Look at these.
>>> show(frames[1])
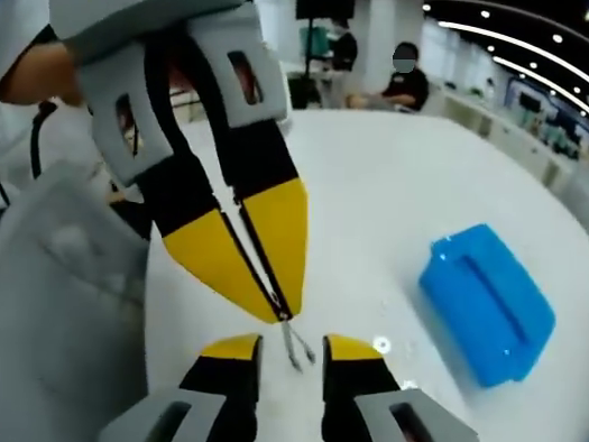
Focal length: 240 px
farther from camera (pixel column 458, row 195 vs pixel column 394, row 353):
pixel column 458, row 195
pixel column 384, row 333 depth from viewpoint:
19.4 centimetres
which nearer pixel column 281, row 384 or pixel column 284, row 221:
pixel column 284, row 221
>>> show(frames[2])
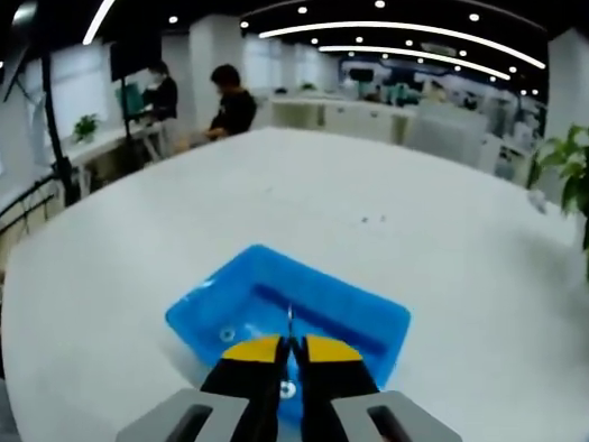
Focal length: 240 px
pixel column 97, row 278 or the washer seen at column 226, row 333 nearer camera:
the washer seen at column 226, row 333
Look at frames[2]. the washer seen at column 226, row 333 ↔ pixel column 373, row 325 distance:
13.9 centimetres
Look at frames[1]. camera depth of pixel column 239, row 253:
7.4 centimetres
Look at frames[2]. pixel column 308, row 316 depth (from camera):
22.3 centimetres
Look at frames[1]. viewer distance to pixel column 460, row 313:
17.4 centimetres
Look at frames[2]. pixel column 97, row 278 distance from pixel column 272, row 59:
549.7 centimetres
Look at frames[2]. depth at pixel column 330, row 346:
9.0 centimetres
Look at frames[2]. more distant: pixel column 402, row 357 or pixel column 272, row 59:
pixel column 272, row 59
